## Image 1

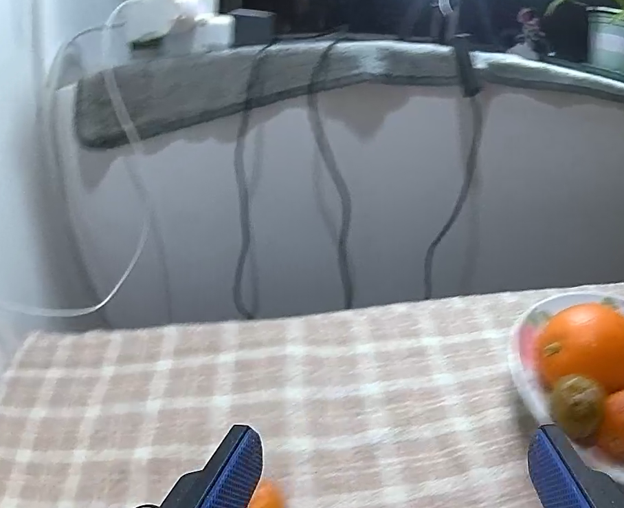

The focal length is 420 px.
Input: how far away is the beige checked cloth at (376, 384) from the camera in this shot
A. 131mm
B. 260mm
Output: B
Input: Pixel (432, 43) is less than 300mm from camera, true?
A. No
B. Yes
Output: A
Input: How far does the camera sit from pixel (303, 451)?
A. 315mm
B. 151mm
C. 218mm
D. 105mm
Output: C
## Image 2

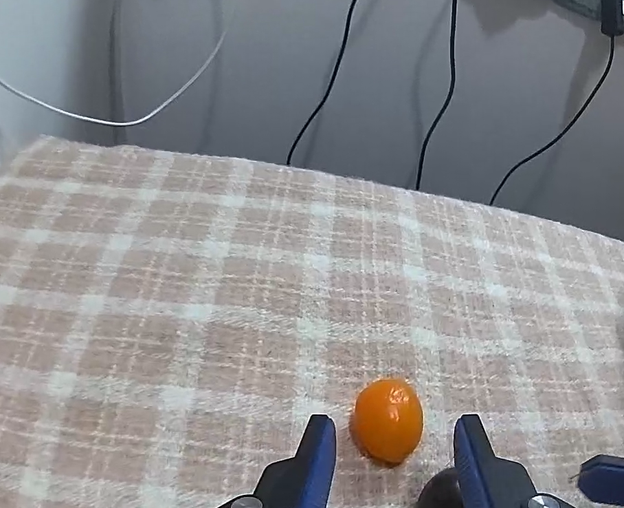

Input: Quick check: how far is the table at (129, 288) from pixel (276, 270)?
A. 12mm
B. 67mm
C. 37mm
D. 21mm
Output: B
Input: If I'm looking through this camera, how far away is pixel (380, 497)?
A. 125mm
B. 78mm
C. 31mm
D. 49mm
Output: A
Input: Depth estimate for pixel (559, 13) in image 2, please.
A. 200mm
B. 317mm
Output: B
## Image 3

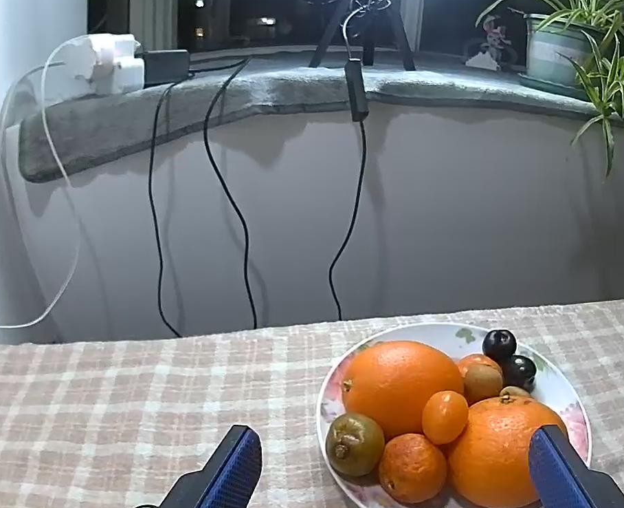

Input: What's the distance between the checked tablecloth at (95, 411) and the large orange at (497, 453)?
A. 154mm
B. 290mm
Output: B
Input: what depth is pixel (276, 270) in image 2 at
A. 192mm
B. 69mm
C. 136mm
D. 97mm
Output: A
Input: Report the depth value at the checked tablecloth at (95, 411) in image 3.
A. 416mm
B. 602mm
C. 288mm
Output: C
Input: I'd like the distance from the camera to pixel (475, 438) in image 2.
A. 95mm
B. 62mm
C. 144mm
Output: A
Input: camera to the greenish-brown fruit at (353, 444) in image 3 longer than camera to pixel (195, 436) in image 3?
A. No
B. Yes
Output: A
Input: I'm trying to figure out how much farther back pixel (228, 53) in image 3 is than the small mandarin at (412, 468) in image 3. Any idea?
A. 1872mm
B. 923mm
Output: B
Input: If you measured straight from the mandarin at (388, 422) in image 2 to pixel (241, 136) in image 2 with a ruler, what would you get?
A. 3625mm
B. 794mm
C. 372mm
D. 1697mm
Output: C
